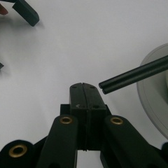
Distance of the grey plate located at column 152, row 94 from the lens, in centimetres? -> 18 centimetres
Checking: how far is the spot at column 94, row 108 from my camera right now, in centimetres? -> 8 centimetres
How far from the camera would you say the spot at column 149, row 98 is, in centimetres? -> 18 centimetres
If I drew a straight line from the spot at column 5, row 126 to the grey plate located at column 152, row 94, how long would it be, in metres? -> 0.17 metres
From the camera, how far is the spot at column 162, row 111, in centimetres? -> 17 centimetres
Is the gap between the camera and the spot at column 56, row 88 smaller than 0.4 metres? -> Yes
